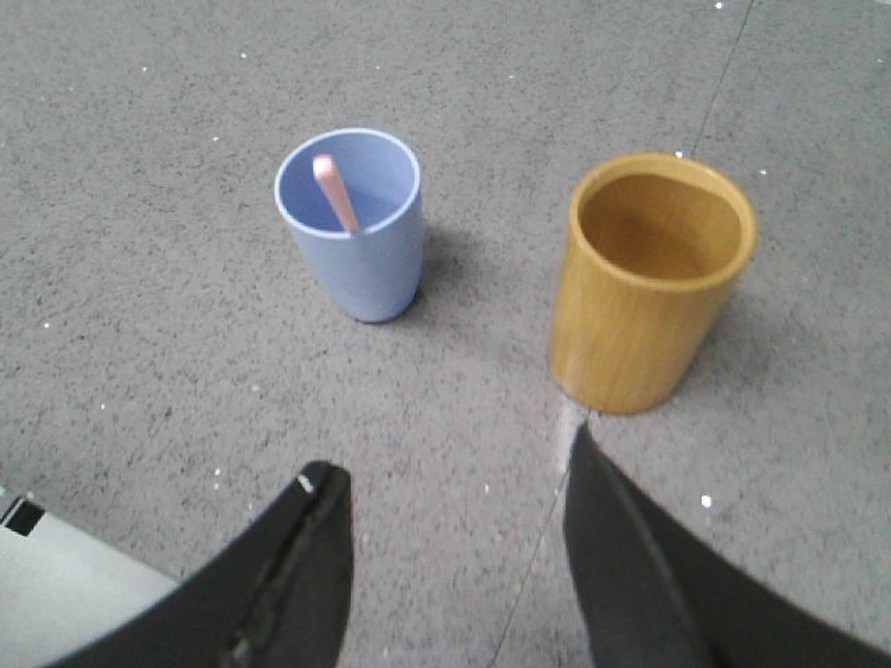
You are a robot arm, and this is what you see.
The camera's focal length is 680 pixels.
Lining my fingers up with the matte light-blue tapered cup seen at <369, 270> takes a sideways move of 4.4 centimetres to the left.
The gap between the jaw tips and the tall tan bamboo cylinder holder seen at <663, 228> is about 27.9 centimetres.
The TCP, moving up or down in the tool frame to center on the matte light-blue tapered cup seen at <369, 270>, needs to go 3.6 centimetres down.
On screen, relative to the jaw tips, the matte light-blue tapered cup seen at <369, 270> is higher.
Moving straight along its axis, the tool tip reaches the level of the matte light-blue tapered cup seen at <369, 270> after 26.1 centimetres.
